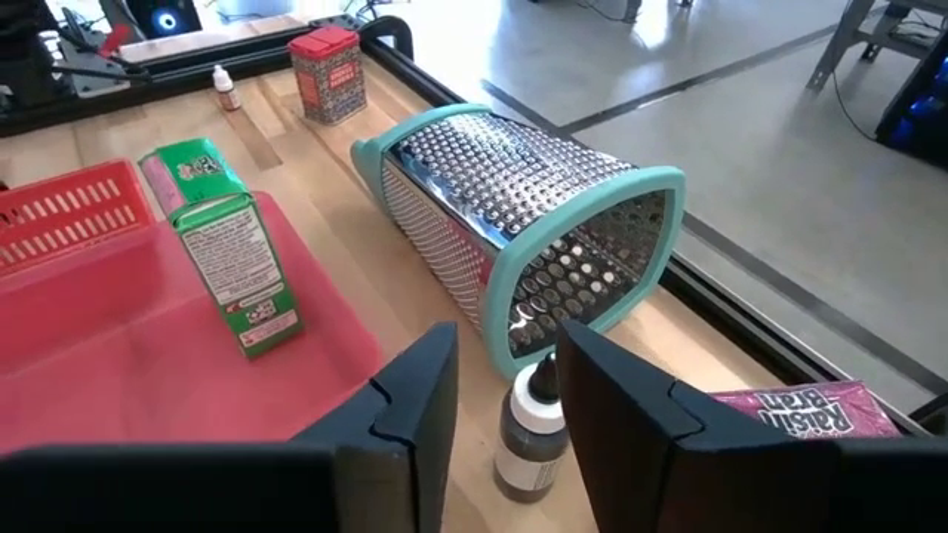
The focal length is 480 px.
Question: Report the 3D vector pointing from the gripper's fingertips to the perforated shiny metal grater. Axes: x right, y up, z forward. Units: inches.
Answer: (0.9, 1.5, 5.2)

Question: Estimate the small bottle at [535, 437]'s position minus the fingertip point, component-wise along the camera axes x right, y up, z forward, in inches.
Answer: (0.7, -2.2, 3.9)

